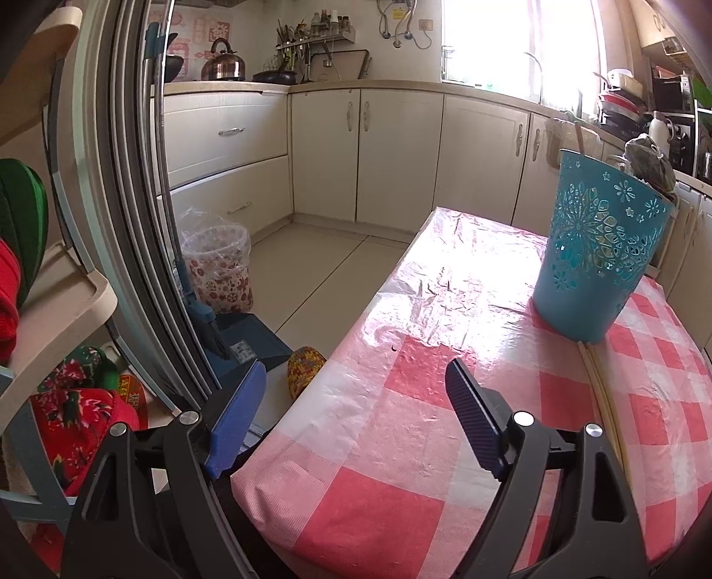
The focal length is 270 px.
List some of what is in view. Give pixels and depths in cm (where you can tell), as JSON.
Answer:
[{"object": "teal holder", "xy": [592, 250]}, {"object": "pink-checked tablecloth", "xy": [445, 450], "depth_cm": 12.3}]

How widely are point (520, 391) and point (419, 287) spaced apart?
0.435 ft

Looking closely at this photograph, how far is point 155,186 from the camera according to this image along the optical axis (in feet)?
1.28

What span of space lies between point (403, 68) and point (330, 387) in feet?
5.96

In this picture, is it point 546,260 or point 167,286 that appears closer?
point 546,260

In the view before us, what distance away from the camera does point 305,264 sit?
1.17m

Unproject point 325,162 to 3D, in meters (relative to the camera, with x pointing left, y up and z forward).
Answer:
(0.140, 0.630, 1.254)

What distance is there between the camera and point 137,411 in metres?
0.20

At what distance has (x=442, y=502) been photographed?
97mm

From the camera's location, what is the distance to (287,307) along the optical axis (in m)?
0.93

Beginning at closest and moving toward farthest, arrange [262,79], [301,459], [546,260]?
[301,459]
[546,260]
[262,79]

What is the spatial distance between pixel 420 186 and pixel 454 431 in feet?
3.86

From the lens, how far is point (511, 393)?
6.06 inches

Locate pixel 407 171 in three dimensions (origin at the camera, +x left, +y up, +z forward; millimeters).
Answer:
(-238, 529, 1134)

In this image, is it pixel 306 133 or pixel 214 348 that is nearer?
pixel 214 348

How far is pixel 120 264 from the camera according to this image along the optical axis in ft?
0.82

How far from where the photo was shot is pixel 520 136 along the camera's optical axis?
0.84m

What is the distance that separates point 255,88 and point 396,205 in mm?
856
